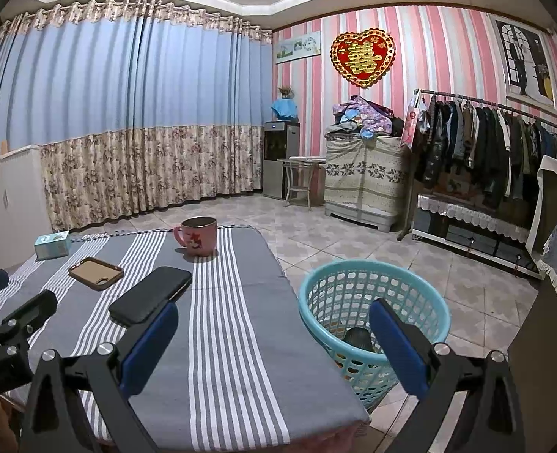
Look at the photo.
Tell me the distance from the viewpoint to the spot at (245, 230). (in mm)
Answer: 632 mm, roughly.
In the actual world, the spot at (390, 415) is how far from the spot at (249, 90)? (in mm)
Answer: Estimated: 3433 mm.
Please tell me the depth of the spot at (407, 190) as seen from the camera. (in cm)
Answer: Roughly 199.5 cm from the viewpoint.
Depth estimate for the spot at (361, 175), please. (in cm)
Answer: Its depth is about 204.0 cm.
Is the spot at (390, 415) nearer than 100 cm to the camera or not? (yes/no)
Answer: yes
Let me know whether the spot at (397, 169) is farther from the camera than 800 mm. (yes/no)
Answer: yes
